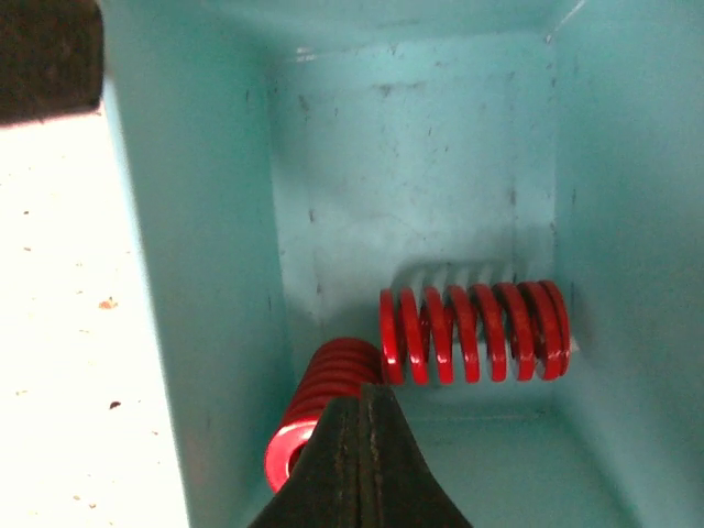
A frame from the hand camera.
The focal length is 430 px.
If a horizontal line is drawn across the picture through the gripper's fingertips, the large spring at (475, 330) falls above it.
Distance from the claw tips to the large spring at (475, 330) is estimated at 0.046 metres.
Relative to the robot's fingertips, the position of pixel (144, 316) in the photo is higher.
